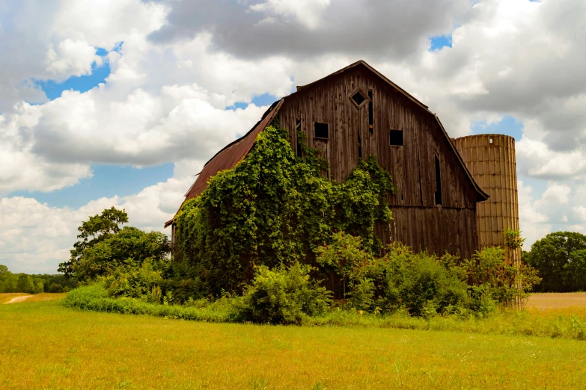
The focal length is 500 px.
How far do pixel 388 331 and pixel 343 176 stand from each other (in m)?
8.82

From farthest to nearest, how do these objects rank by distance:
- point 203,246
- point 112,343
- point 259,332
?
1. point 203,246
2. point 259,332
3. point 112,343

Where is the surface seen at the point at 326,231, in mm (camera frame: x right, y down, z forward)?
(1420, 1531, 21094)

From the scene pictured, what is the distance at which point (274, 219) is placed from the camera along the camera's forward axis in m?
20.0

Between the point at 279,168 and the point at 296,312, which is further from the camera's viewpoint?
the point at 279,168

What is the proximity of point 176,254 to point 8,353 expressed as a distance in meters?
18.6

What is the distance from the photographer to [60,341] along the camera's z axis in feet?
36.9

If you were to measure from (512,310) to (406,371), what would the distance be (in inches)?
514

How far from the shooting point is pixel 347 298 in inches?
824

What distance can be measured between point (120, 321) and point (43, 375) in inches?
272

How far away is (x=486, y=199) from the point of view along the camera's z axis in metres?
24.2

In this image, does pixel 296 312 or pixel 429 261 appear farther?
pixel 429 261

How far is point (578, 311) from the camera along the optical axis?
22.8m

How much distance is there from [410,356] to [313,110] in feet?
45.0

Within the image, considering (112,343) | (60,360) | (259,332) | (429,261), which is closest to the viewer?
(60,360)

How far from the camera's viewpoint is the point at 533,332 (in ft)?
52.2

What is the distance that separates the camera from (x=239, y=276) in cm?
1928

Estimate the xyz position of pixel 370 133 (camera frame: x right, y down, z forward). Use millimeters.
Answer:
(3533, -2829, 22922)

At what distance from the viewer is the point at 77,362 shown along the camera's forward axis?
9109 millimetres

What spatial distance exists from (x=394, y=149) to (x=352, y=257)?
605cm

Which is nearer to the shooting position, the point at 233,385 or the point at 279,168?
the point at 233,385

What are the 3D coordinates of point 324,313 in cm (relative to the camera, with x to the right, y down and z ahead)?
(107, 404, 1703)

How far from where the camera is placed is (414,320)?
1666cm
